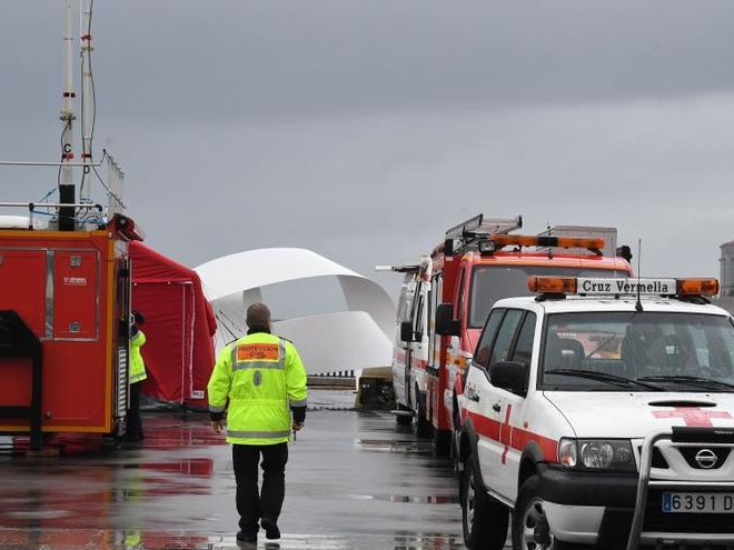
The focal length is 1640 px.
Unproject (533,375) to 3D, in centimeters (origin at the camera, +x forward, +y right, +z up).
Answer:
(1067, 108, -65)

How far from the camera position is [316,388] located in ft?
138

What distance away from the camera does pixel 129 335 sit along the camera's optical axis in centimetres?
2102

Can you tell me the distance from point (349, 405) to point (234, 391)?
22159 millimetres

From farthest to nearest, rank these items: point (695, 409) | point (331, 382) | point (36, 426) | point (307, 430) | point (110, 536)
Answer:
point (331, 382) > point (307, 430) > point (36, 426) > point (110, 536) > point (695, 409)

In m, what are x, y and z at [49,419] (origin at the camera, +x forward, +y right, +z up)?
(19.62, -3.81, -1.74)

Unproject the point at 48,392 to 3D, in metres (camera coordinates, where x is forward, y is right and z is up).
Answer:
(19.62, -3.83, -1.42)

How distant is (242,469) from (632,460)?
13.0 ft

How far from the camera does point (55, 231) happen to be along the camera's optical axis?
1987 cm

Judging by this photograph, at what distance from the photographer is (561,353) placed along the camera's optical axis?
428 inches

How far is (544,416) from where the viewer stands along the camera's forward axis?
32.9 ft

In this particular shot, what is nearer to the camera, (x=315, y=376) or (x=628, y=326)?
(x=628, y=326)

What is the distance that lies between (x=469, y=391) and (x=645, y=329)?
192 centimetres

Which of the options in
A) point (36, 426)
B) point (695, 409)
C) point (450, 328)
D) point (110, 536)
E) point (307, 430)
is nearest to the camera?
point (695, 409)

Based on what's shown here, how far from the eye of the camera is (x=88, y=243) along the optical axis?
19.8 m

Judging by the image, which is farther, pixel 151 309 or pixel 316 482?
pixel 151 309

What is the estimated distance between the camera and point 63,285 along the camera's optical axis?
19.6 meters

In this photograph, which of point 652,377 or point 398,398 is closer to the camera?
point 652,377

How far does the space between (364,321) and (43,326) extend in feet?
79.1

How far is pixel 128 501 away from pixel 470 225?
247 inches

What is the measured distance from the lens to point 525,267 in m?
18.6

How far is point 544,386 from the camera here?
10535mm

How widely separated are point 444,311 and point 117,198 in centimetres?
626
